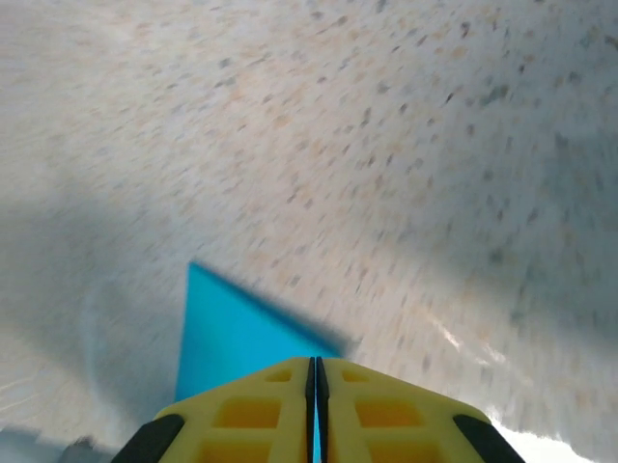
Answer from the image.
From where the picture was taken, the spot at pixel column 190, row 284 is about 0.191 metres away.
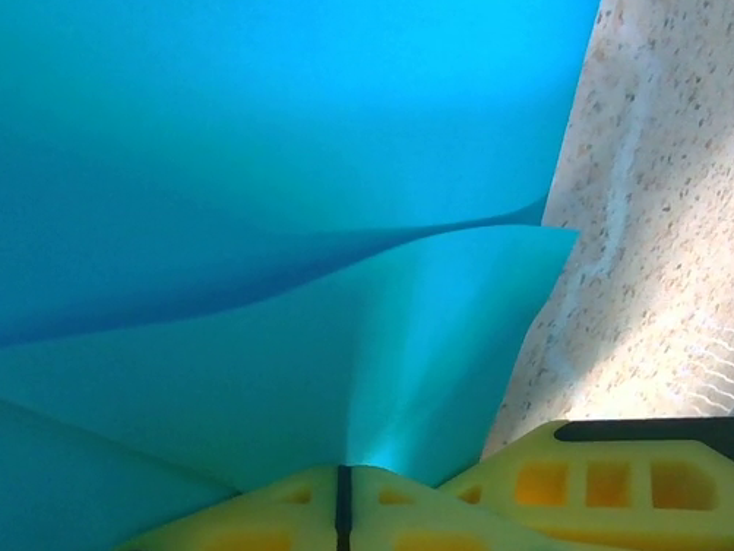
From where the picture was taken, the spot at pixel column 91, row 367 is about 0.055 metres away.
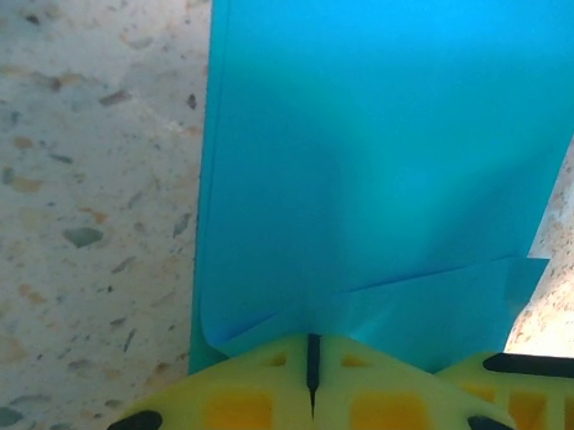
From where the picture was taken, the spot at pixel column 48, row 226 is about 0.057 metres away.
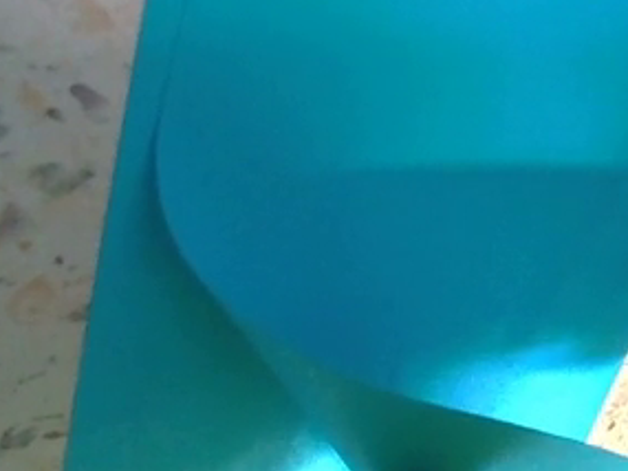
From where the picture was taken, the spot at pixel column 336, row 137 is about 0.080 metres away.
